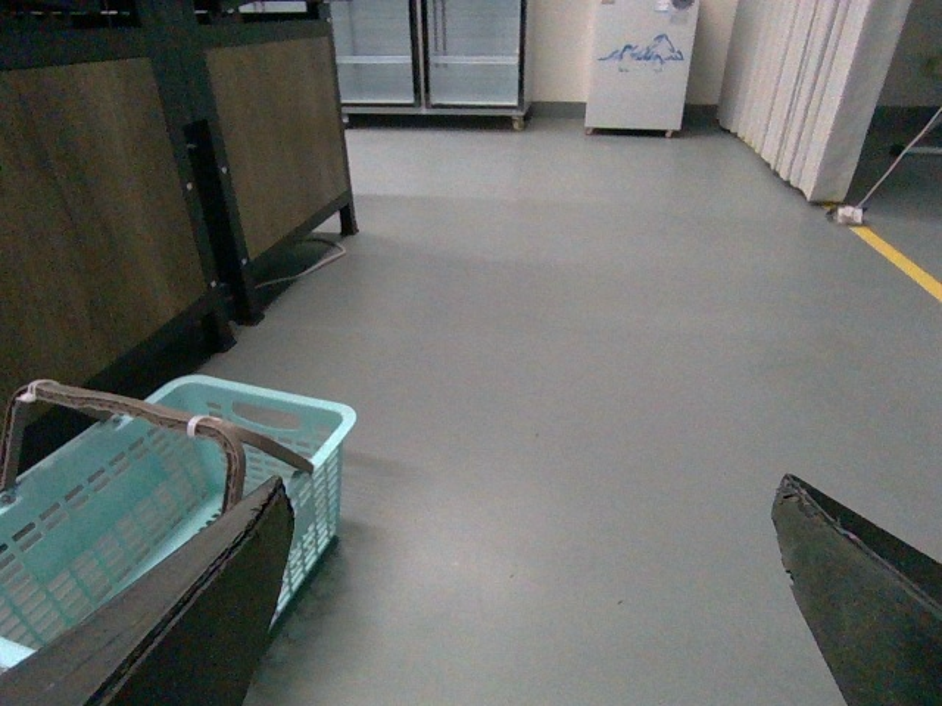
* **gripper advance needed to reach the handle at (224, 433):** 302 mm
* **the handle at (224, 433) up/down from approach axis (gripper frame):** Down 217 mm
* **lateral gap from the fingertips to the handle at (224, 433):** Left 208 mm
